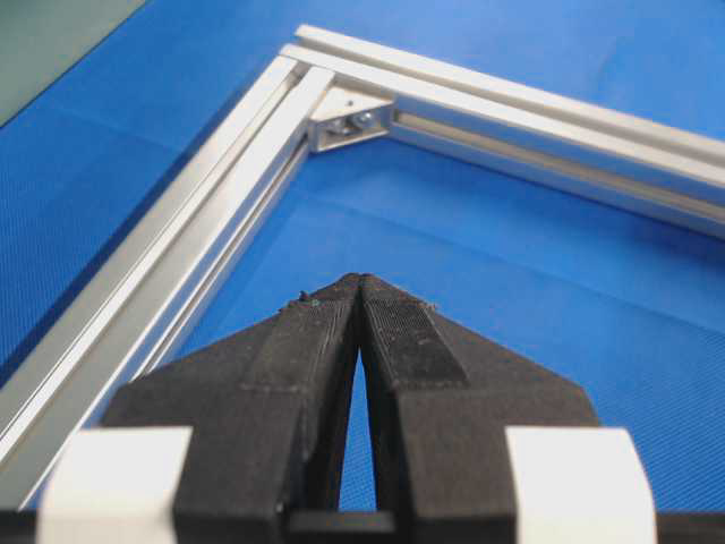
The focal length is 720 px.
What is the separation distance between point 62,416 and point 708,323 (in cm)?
22.9

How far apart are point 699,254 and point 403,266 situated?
123mm

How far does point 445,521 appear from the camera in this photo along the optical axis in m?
0.062

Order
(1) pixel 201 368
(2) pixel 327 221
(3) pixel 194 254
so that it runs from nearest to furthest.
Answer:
(1) pixel 201 368, (3) pixel 194 254, (2) pixel 327 221

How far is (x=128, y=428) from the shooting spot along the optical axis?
0.071 metres

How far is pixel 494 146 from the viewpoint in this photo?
12.29 inches

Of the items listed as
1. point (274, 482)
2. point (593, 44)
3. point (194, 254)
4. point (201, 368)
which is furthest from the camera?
point (593, 44)

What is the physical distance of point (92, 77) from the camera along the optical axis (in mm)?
353

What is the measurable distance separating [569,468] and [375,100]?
10.45 inches

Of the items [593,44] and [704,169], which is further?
[593,44]

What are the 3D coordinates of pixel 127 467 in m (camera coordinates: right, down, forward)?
(-0.021, 0.019, 0.067)

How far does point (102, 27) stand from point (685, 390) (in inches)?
12.85

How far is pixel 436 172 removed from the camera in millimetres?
319

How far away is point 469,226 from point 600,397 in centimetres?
8.8

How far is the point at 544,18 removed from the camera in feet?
1.343

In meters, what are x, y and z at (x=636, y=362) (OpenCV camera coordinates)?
(0.103, 0.034, 0.258)

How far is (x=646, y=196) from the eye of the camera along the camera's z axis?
0.297 meters

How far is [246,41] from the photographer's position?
1.243 ft

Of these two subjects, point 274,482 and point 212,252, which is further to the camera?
point 212,252

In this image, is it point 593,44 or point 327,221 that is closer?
point 327,221

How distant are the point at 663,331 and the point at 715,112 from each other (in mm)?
151

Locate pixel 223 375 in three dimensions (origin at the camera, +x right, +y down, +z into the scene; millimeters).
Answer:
(-15, 13, 84)

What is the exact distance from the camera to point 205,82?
0.354 meters
